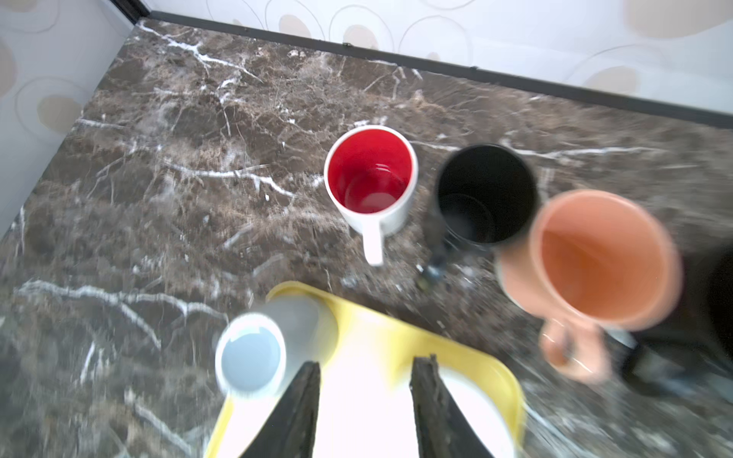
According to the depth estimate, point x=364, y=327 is 270 mm from the camera.
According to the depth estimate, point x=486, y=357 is 240 mm from the camera.
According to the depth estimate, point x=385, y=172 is 285 mm from the camera.
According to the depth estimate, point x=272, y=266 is 304 mm from the camera.
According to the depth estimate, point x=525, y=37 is 311 mm from the camera.
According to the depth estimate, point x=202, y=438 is 266 mm from the camera.
